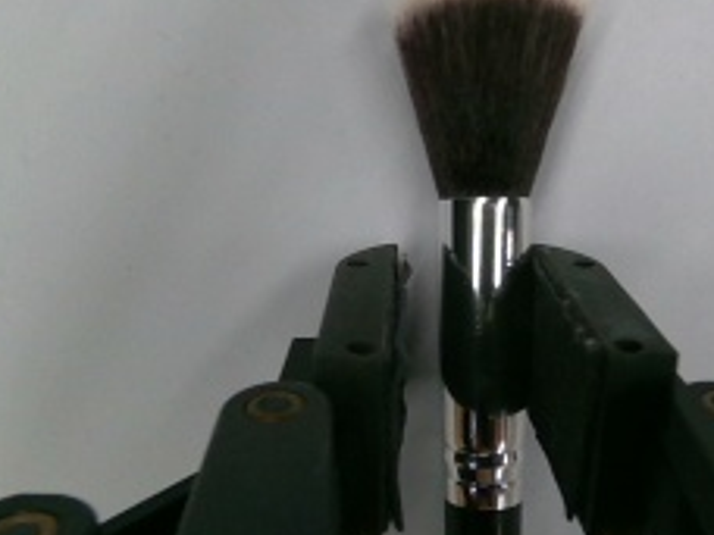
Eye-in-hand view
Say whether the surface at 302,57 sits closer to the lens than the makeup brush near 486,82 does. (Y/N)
N
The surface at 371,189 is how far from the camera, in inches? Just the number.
4.1
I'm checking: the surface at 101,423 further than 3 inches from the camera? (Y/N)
Y
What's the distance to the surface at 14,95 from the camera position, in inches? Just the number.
4.2
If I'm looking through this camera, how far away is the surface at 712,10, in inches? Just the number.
3.9
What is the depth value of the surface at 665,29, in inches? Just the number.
3.9
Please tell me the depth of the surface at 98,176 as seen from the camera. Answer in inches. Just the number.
4.2
